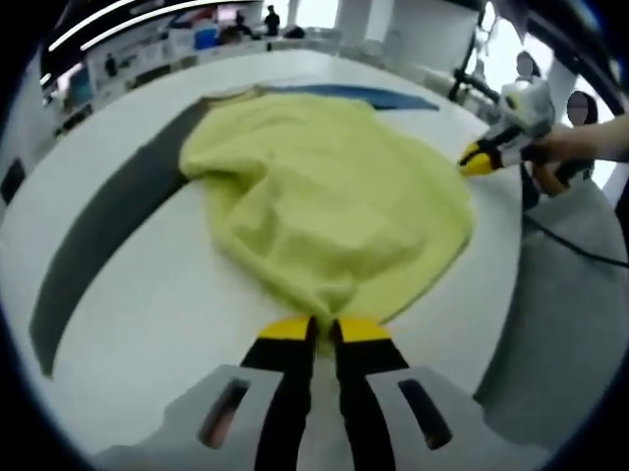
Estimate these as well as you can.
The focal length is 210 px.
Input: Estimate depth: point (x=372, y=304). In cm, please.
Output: 13.1 cm
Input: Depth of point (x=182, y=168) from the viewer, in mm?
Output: 182 mm
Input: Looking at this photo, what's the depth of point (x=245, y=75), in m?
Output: 0.431 m
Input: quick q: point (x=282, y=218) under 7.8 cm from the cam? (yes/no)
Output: no
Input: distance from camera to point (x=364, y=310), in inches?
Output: 5.0 in
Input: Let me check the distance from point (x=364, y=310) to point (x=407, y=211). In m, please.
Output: 0.102 m
